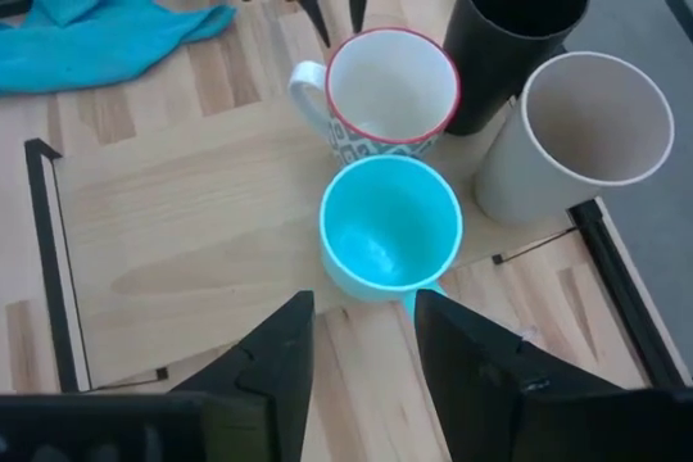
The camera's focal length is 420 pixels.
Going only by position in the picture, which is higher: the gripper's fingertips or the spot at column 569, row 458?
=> the gripper's fingertips
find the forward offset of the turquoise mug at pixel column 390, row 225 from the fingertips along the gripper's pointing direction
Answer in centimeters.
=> 19.4 cm
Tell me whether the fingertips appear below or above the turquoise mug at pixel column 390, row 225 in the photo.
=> below
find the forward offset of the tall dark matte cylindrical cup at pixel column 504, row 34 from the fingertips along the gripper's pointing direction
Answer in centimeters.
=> 17.7 cm
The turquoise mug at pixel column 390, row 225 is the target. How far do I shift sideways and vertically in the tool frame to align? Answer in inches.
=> 1.4 in right; 1.8 in down
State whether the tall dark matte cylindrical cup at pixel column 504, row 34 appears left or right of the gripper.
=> right
